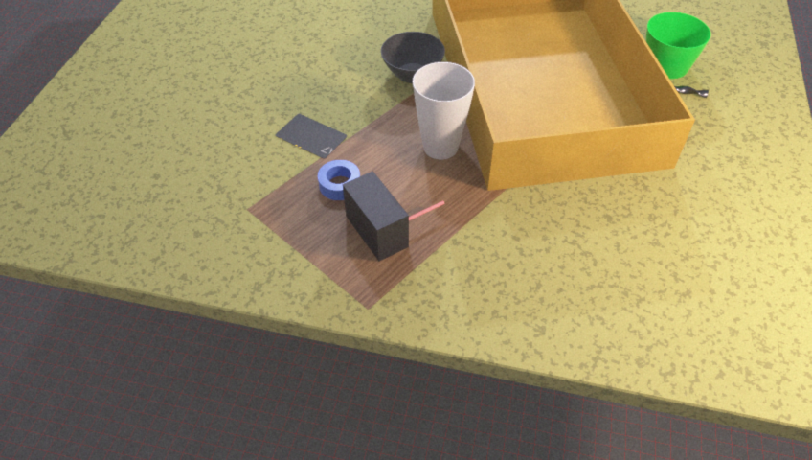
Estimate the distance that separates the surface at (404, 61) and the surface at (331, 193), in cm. Around 29 cm
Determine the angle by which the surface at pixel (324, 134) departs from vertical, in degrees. Around 90°
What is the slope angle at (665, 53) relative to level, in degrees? Around 80°
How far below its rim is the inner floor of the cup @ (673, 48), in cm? Around 6 cm
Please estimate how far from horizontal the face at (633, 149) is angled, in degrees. Around 90°
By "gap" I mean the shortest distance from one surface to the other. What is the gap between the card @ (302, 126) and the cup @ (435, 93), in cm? Around 11 cm
